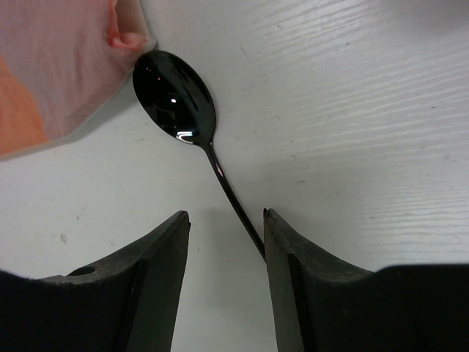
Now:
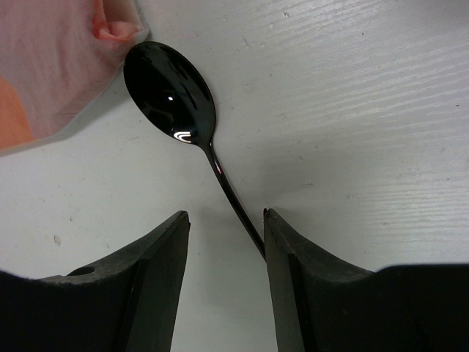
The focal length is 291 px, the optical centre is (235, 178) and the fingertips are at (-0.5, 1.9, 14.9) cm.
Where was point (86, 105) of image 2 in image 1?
[97, 108]
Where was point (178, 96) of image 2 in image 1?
[181, 98]
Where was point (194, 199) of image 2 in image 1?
[195, 198]
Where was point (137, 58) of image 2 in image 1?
[145, 64]
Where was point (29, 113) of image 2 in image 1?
[44, 116]
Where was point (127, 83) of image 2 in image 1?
[135, 87]
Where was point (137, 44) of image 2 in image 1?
[145, 52]
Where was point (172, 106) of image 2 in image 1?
[175, 108]
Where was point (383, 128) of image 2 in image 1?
[368, 129]
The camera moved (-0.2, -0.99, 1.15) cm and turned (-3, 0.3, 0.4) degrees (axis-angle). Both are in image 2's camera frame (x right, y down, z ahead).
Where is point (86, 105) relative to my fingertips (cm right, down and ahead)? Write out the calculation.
Same point in image 1: (97, 108)
Lens distortion: small
Without the rotation = (97, 108) rotated by (3, -0.3, -0.4) degrees = (93, 92)
Parallax in y = 92 − 105 = -13 px
Pixels from centre = 92 − 178 = -86 px
Depth = (focal length × move down − pixels from centre × move ahead) / parallax = (291 × (-0.99) − (-86) × 1.15) / (-13) = (-288.09 − (-98.9)) / (-13) = -189.19 / (-13) = 14.6 cm
Right of the camera ≈ -7.7 cm
Down from the camera ≈ -3.6 cm
From the fingertips = (right, down, depth) − fingertips = (-7.7, -3.6, 14.6) − (-0.5, 1.9, 14.9) = (-7.2, -5.5, -0.3) cm
Between the fingers? no
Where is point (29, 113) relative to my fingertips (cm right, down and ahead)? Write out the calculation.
Same point in image 1: (44, 116)
Lens distortion: small
Without the rotation = (44, 116) rotated by (3, -0.3, -0.4) degrees = (39, 101)
Parallax in y = 101 − 113 = -12 px
Pixels from centre = 101 − 178 = -77 px
Depth = (focal length × move down − pixels from centre × move ahead) / parallax = (291 × (-0.99) − (-77) × 1.15) / (-12) = (-288.09 − (-88.55)) / (-12) = -199.54 / (-12) = 16.6 cm
Right of the camera ≈ -11.9 cm
Down from the camera ≈ -3.8 cm
From the fingertips = (right, down, depth) − fingertips = (-11.9, -3.8, 16.6) − (-0.5, 1.9, 14.9) = (-11.4, -5.7, 1.7) cm
Between the fingers? no
